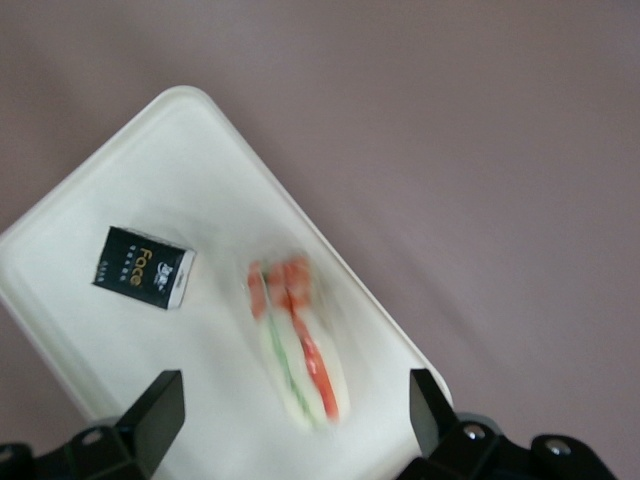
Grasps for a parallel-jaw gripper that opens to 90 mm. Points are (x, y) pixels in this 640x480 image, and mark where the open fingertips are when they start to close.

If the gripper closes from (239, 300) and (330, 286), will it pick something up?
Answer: Yes

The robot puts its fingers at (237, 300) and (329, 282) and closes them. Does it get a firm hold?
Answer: Yes

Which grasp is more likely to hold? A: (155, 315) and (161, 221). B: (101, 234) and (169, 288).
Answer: A

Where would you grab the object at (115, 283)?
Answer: [[137, 306], [163, 227]]

